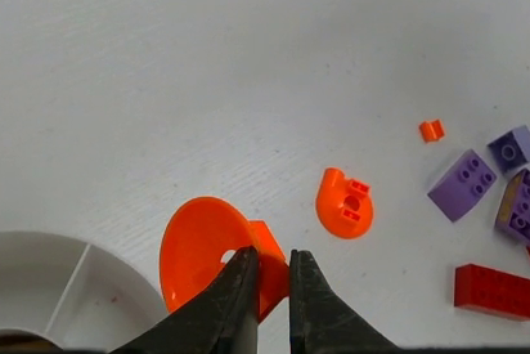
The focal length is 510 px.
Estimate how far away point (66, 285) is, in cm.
23.3
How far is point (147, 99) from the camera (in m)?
0.353
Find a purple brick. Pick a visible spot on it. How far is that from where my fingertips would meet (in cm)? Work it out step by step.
Where the fingertips would meet: at (273, 260), depth ≈ 14.9 cm
Purple brick: at (459, 191), depth ≈ 40.1 cm
Forward = object depth - fingertip depth = 40.1 - 14.9 = 25.2 cm
Right of the fingertips ≈ 13.9 cm
Down from the fingertips ≈ -2.8 cm
Straight-line distance = √(forward² + right² + down²) = √(25.2² + 13.9² + (-2.8)²) = 28.9 cm
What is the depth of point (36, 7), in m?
0.346
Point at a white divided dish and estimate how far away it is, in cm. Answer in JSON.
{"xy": [59, 288], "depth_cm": 23.4}
